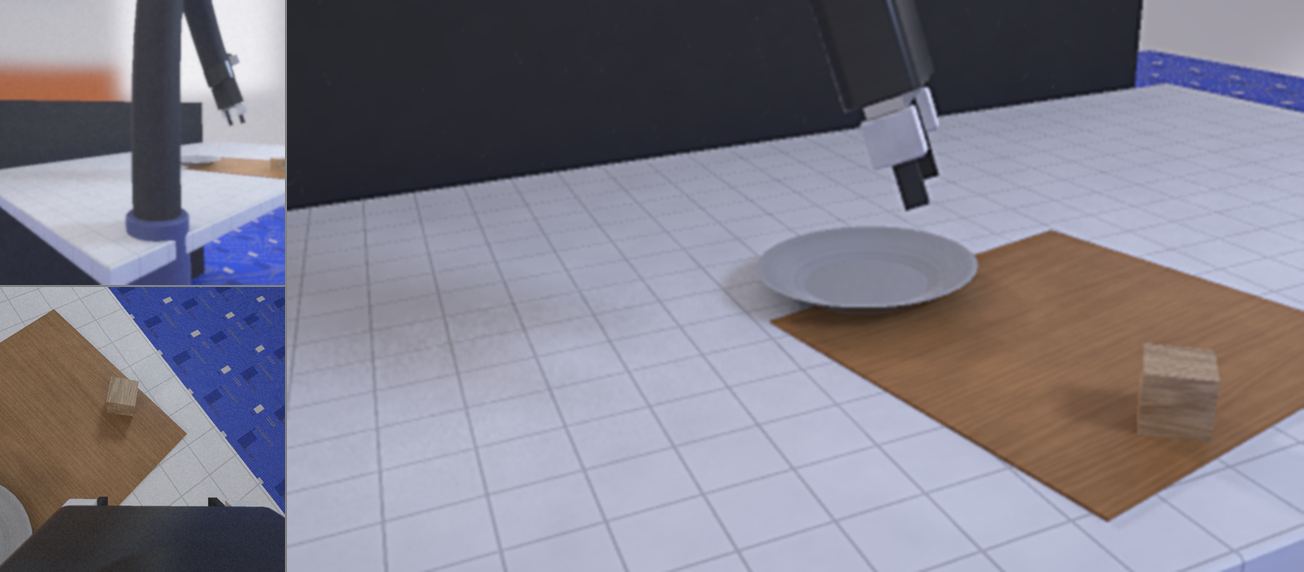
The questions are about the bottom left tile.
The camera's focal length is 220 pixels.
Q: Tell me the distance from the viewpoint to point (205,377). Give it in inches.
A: 51.8 in
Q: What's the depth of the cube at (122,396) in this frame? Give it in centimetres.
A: 26.3 cm
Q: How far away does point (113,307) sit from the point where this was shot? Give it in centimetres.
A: 34.7 cm
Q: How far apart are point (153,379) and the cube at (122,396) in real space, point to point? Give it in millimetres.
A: 75 mm
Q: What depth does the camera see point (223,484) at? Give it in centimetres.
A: 28.2 cm
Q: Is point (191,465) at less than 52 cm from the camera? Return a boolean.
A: true
